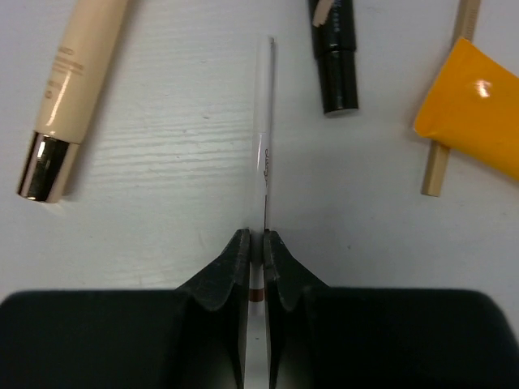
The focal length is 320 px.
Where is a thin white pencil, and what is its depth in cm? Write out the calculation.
Position in the image: (265, 57)
Opposite edges: (253, 301), (266, 37)
Size in pixels = √((266 - 253)² + (301 - 37)²) = 264 px
Physical size ≈ 12.1 cm
Distance = focal length · physical size / size in pixels = 320 · 12.1 / 264 = 14.7 cm
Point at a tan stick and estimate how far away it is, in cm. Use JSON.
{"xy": [436, 156], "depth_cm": 14.4}
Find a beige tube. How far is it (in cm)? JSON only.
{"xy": [82, 60], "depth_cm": 13.0}
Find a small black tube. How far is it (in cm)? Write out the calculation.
Position in the image: (334, 36)
Opposite edges: (316, 59), (353, 56)
Size in pixels = √((353 - 316)² + (59 - 56)²) = 37 px
Physical size ≈ 1.5 cm
Distance = focal length · physical size / size in pixels = 320 · 1.5 / 37 = 13.0 cm
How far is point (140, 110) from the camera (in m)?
0.146
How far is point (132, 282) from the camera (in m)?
0.152
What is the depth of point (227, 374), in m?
0.076
